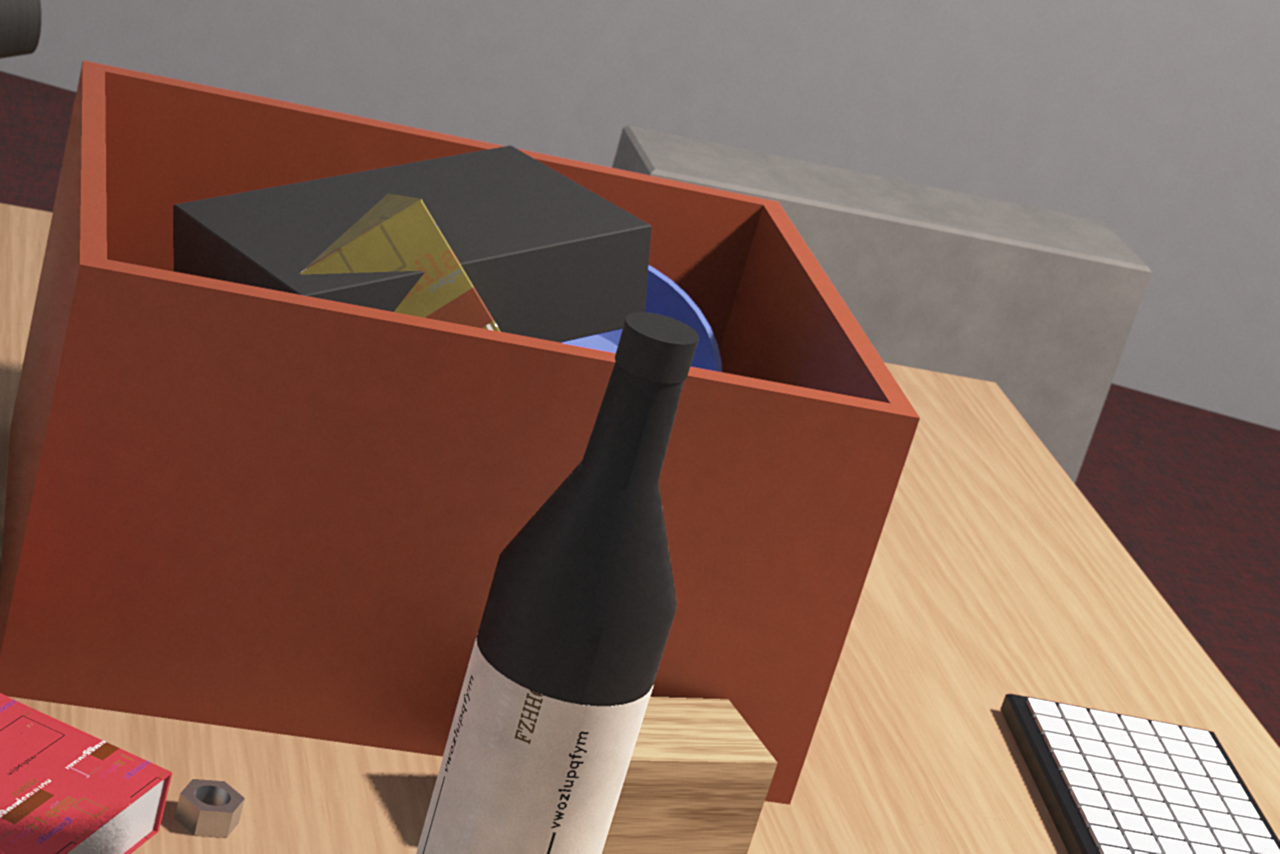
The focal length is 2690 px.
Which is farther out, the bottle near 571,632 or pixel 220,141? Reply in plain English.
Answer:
Pixel 220,141.
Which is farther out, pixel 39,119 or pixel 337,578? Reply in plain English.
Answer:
Pixel 39,119.
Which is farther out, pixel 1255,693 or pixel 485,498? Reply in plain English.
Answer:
Pixel 1255,693.
